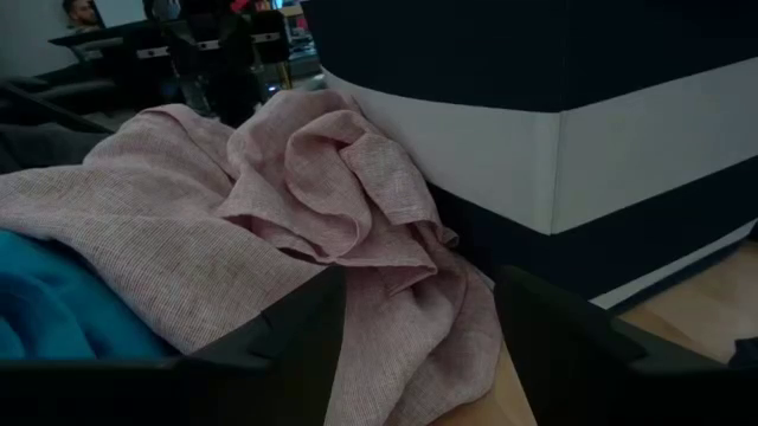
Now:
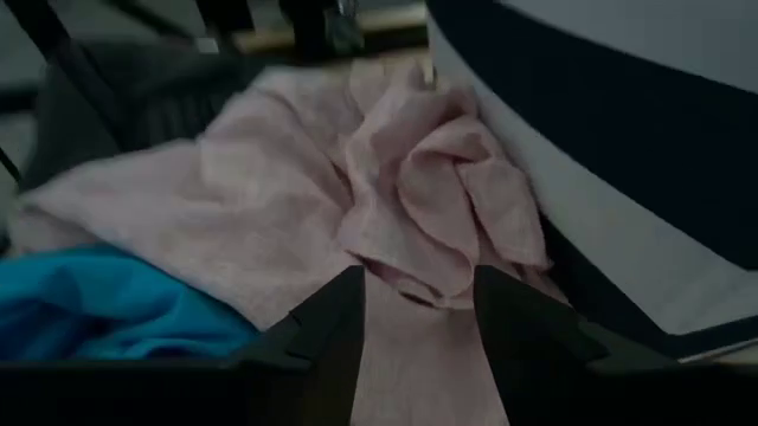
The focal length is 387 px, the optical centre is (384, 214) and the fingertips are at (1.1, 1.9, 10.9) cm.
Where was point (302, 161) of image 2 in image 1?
[190, 168]
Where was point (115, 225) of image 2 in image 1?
out of view
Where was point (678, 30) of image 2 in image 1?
out of view
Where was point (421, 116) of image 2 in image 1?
[300, 112]
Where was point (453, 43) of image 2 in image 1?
[337, 74]
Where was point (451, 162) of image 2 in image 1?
[334, 148]
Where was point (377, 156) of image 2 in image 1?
[257, 145]
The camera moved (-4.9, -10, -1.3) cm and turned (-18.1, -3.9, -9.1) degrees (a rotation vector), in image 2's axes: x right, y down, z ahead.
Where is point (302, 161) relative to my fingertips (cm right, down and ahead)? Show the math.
Match in image 1: (190, 168)
Lens distortion: small
Without the rotation = (190, 168) rotated by (18.1, 3.9, 9.1) degrees = (224, 7)
Parallax in y = 7 - 161 = -154 px
Pixels from centre = 7 - 214 = -207 px
Depth = (focal length * move down - pixels from centre * move ahead) / parallax = (387 * (-10) - (-207) * (-1.3)) / (-154) = (-3870 - 269.1) / (-154) = -4139.1 / (-154) = 26.9 cm
Right of the camera = (x - centre x) * depth / focal length = (302 - 384) * 26.9 / 387 = -5.7 cm
Down from the camera = (y - centre y) * depth / focal length = (161 - 214) * 26.9 / 387 = -3.7 cm
Offset = (right, down, depth) - fingertips = (-5.7, -3.7, 26.9) - (1.1, 1.9, 10.9) = (-6.8, -5.6, 16.0) cm
Would the fingertips close on that exact spot? no
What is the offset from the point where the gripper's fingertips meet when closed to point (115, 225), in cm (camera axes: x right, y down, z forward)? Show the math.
Match in image 1: out of view, so can't triangulate
Depth: about 18.7 cm
Right of the camera: about -13.2 cm
Down from the camera: about 0.6 cm
Offset = (right, down, depth) - fingertips = (-13.2, 0.6, 18.7) - (1.1, 1.9, 10.9) = (-14.3, -1.3, 7.8) cm
Would the fingertips close on that exact spot? no
